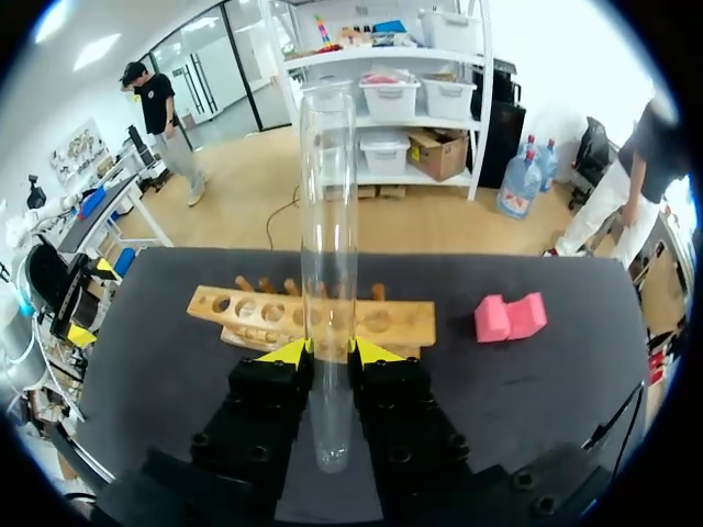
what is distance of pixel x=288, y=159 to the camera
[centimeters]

221.7 centimeters.

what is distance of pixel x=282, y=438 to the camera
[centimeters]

4.9 centimeters.

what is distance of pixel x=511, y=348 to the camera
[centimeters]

20.5 centimeters.

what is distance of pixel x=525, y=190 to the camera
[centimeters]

107.3 centimeters.

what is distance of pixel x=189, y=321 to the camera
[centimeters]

29.4 centimeters.

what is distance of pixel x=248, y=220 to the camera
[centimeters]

170.2 centimeters.

